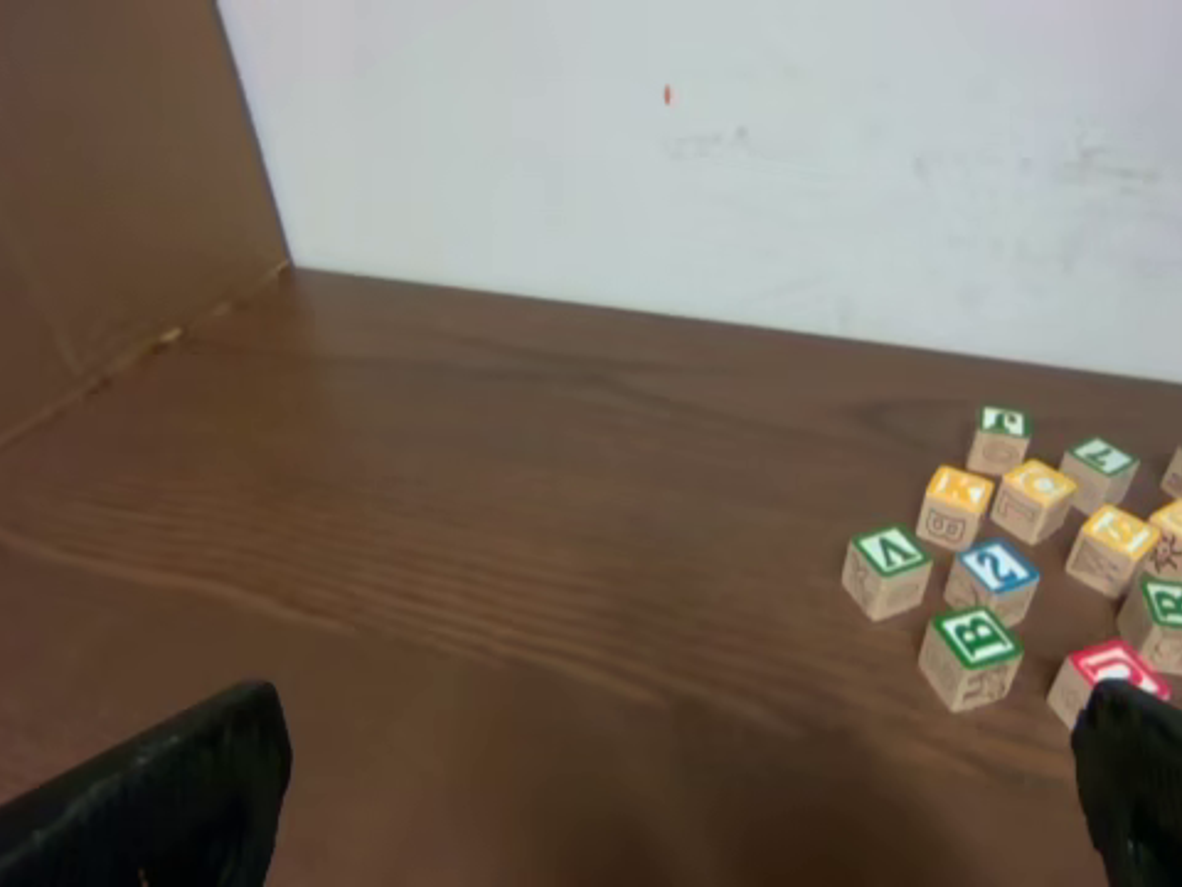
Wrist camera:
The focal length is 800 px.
Prompt: Could a parallel gripper set to 7 centimetres close around the wooden block located at (996,577)?
Response: Yes.

Prompt: How much distance separates the camera from the cube located at (1170,627)? Report lengths in cm. A rough figure will do.
Response: Roughly 35 centimetres from the viewpoint.

